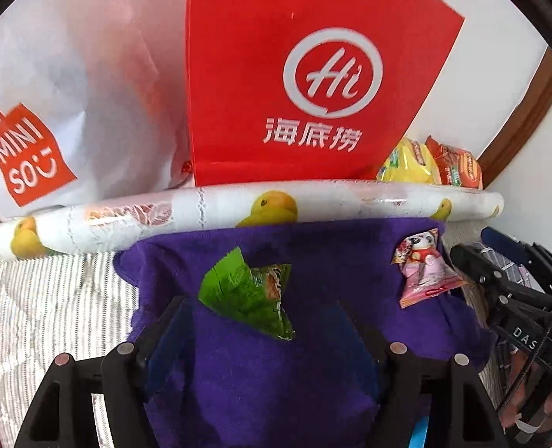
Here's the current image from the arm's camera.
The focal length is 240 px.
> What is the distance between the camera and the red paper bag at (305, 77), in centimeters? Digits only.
15.7
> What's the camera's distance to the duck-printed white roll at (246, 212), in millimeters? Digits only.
192
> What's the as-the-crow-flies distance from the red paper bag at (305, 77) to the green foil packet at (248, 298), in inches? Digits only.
6.7
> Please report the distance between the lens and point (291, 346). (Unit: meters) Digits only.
0.181
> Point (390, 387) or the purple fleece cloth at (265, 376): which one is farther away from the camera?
purple fleece cloth at (265, 376)
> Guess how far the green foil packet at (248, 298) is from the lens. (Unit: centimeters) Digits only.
15.8
